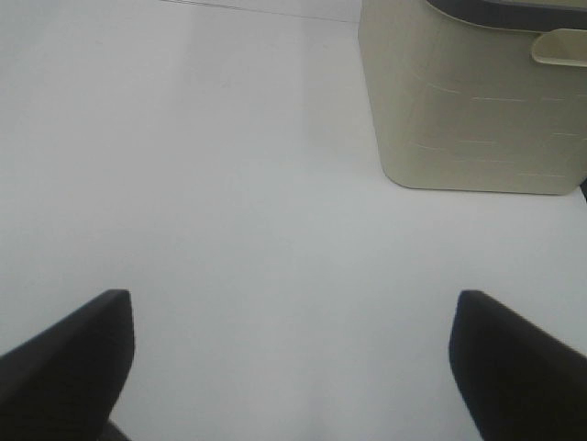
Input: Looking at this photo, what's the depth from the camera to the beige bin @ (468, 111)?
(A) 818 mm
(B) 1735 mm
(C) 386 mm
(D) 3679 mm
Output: C
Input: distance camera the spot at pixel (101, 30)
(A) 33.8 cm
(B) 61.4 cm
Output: B
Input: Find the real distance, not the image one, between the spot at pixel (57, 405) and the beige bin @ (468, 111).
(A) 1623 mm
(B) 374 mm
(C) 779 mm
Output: B
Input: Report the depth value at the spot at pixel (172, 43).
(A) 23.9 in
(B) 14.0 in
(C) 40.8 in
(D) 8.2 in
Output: A
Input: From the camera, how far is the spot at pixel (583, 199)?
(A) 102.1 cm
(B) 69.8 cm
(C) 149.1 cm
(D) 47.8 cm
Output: D
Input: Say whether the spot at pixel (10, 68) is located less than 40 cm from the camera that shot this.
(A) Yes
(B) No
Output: B
